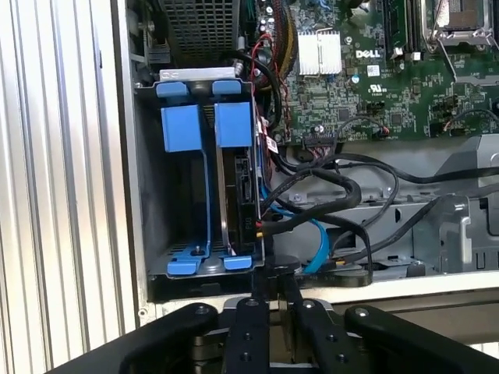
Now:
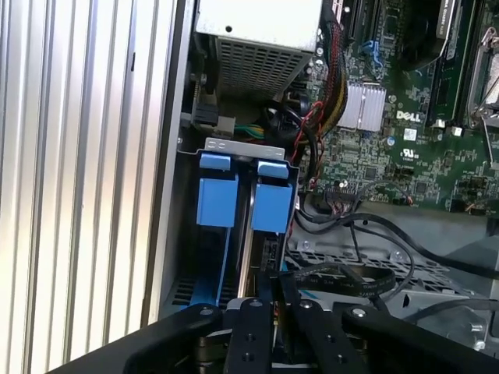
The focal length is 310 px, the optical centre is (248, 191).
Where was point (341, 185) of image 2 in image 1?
[317, 130]
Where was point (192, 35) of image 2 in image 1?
out of view
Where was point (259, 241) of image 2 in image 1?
[229, 160]
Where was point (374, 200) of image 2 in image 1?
[353, 140]
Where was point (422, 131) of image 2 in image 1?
[384, 65]
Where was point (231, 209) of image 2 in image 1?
[195, 132]
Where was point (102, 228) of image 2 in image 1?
[99, 218]
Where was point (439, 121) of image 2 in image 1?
[396, 49]
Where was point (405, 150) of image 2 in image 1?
[372, 86]
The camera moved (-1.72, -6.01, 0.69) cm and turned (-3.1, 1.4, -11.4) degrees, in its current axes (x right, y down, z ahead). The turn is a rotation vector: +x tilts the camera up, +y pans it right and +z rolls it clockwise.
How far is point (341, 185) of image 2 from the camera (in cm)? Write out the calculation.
Same point in image 1: (317, 130)
Lens distortion: small
Without the rotation = (317, 130) rotated by (3.1, -1.4, 11.4) degrees = (322, 127)
Shift in y = 127 - 185 = -58 px
Pixels from centre = 127 - 191 = -64 px
Depth = (focal length * move down - pixels from centre * move ahead) / shift = (310 * (-6.01) - (-64) * 0.69) / (-58) = (-1863.1 - (-44.16)) / (-58) = -1818.94 / (-58) = 31.4 cm
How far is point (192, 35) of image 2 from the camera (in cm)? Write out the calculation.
Same point in image 1: out of view, so can't triangulate
Depth ~ 15.5 cm
